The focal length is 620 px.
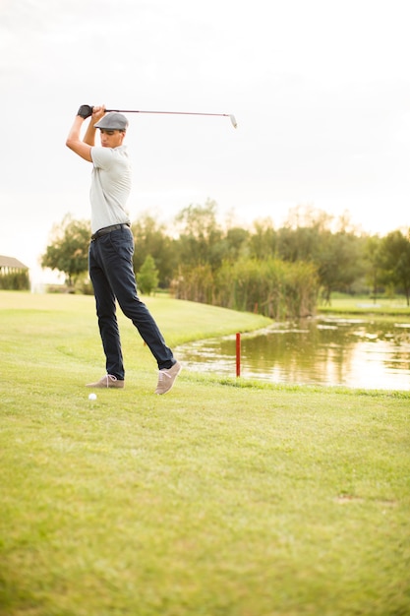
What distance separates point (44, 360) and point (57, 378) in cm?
429

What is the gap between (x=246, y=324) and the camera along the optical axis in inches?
1090

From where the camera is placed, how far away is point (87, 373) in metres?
7.69

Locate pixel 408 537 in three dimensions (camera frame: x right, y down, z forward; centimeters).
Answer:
(85, 96, 259)

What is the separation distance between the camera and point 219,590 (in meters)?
2.11

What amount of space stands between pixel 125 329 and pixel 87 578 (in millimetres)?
17833

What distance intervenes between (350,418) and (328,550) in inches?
94.0

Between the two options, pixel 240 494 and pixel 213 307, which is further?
pixel 213 307

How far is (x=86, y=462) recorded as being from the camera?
3.22 m

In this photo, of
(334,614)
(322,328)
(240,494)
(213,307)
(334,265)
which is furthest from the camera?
(334,265)

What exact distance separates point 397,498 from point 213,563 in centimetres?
117

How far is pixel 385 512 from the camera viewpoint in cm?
283

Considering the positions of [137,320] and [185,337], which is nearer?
[137,320]

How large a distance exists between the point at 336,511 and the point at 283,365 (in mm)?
10921

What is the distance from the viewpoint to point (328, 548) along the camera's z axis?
2438 mm

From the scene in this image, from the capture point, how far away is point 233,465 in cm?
332

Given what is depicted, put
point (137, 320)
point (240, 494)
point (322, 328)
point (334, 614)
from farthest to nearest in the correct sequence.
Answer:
point (322, 328) > point (137, 320) > point (240, 494) > point (334, 614)

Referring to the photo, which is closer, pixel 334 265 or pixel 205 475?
pixel 205 475

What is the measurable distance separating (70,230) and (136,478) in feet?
229

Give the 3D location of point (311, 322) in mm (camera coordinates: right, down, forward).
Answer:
(5736, 770, 33438)

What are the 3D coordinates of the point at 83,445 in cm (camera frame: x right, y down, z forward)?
(-70, 78, 354)

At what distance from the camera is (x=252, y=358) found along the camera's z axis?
15000 millimetres

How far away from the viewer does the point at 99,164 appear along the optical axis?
559 cm
